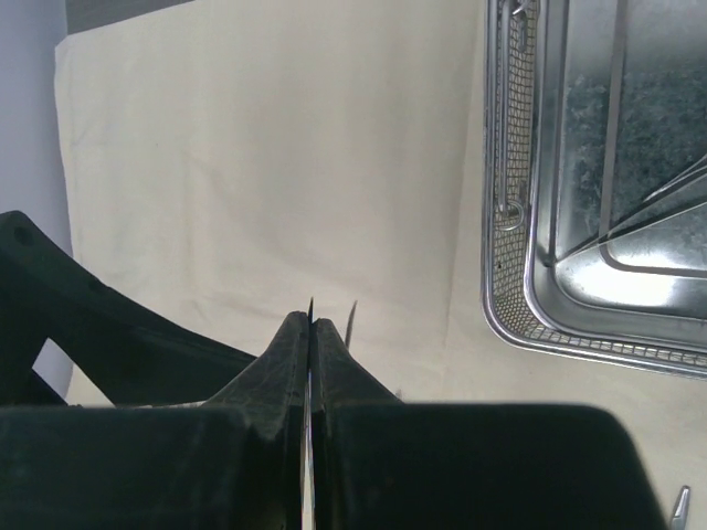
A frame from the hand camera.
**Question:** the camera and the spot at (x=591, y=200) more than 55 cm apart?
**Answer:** No.

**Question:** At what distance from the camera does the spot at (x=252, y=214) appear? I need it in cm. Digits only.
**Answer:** 45.4

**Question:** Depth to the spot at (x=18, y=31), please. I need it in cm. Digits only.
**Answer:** 60.3

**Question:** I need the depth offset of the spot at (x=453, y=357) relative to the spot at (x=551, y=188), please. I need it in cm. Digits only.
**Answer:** 6.4

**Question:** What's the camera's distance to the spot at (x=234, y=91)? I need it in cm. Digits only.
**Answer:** 44.3

